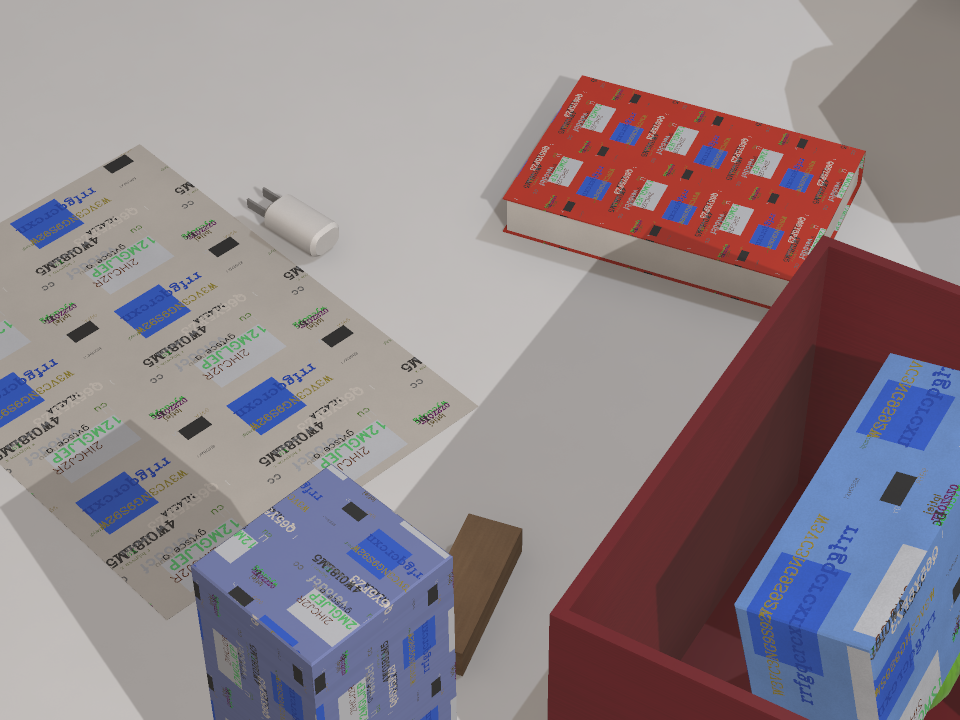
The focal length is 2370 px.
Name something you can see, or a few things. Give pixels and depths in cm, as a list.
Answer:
- block [480,578]: 116.3 cm
- plug [297,223]: 134.5 cm

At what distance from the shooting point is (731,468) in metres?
1.098

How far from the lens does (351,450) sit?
1.247 metres

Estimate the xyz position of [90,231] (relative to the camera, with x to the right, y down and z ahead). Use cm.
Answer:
(-22.4, -7.4, 136.7)

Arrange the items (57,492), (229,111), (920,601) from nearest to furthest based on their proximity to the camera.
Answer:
(920,601) → (57,492) → (229,111)

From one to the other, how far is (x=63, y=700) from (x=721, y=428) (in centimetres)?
34.3

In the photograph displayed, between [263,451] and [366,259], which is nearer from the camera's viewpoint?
[263,451]

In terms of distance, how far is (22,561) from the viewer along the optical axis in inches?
47.09

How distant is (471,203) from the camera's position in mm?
1382

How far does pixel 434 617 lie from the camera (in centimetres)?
94.7

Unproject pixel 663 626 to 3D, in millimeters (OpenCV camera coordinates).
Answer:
(85, 123, 1095)

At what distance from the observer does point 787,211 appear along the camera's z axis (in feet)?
4.384

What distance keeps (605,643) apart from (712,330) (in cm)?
39.0

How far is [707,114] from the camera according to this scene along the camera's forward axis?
1396mm

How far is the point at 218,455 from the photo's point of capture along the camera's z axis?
1.245 metres

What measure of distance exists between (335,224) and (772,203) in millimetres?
248

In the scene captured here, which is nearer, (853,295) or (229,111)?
(853,295)

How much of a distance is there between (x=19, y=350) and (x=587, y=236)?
1.057 feet
